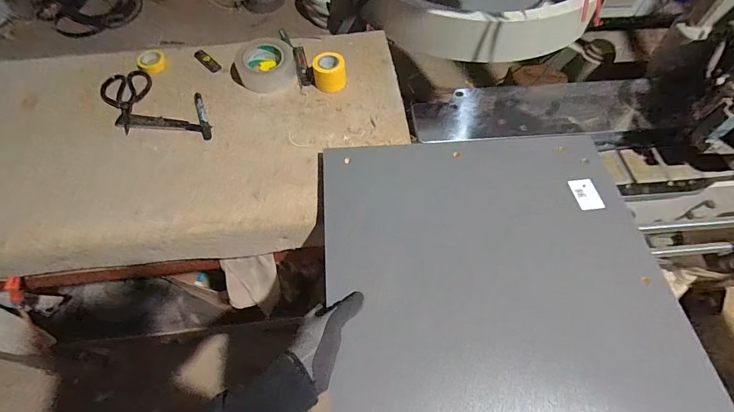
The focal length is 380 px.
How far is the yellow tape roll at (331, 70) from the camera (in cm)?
78.3
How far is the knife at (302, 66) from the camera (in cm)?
83.0
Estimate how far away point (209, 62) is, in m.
0.844
